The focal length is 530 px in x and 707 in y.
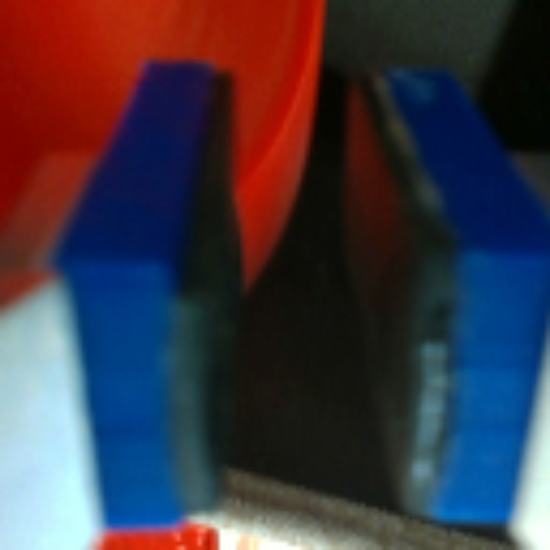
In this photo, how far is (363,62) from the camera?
0.267 metres

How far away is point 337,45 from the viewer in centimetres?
26.4

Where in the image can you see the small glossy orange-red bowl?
(272, 105)
